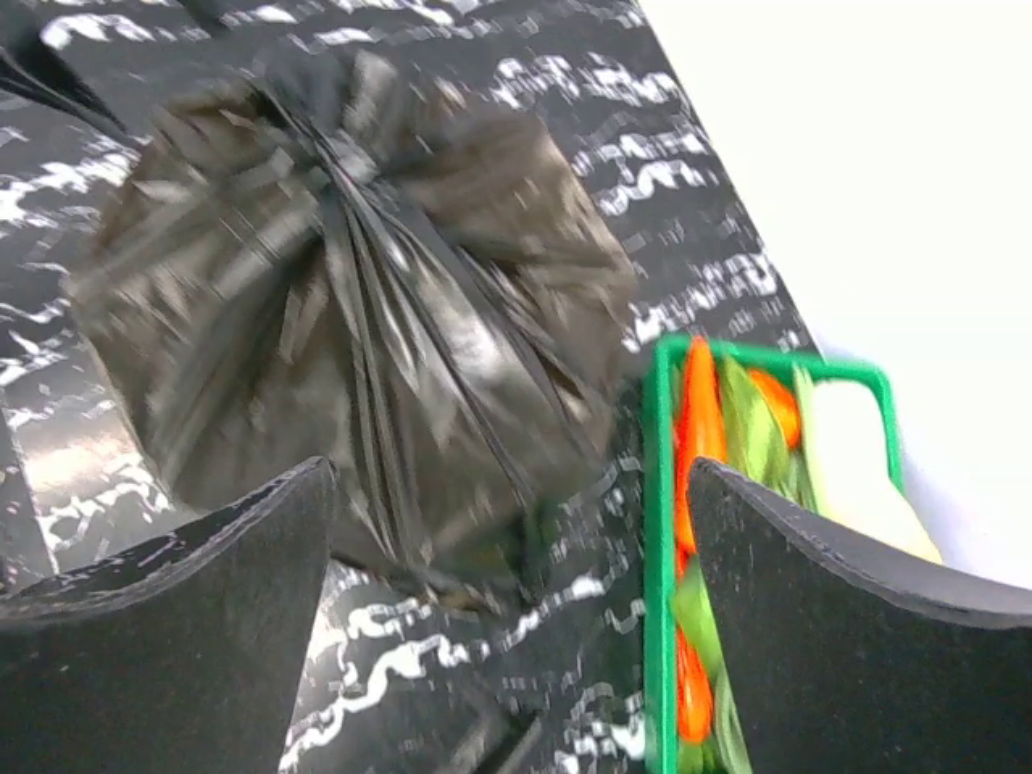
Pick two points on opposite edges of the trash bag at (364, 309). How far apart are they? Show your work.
Actual size ~ 21.2 cm
Edges: (107, 211), (611, 405)
Size in pixels = sqrt((611 - 107)**2 + (405 - 211)**2) = 540 px
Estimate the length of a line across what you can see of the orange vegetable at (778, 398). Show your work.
Actual size ~ 6.8 cm
Edges: (763, 371), (800, 437)
Size in pixels = sqrt((800 - 763)**2 + (437 - 371)**2) = 76 px
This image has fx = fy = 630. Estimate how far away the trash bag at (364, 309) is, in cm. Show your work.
Distance from the camera = focal length * actual size / size in pixels = 630 * 21.2 / 540 = 24.7 cm
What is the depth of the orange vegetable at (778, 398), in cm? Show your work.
Distance from the camera = focal length * actual size / size in pixels = 630 * 6.8 / 76 = 56.4 cm
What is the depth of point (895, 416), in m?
0.602
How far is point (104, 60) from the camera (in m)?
0.546
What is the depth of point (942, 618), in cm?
6.2
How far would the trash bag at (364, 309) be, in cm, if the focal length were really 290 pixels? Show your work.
Distance from the camera = focal length * actual size / size in pixels = 290 * 21.2 / 540 = 11.4 cm
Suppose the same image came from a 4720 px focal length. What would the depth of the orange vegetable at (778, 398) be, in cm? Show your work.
Distance from the camera = focal length * actual size / size in pixels = 4720 * 6.8 / 76 = 422.3 cm
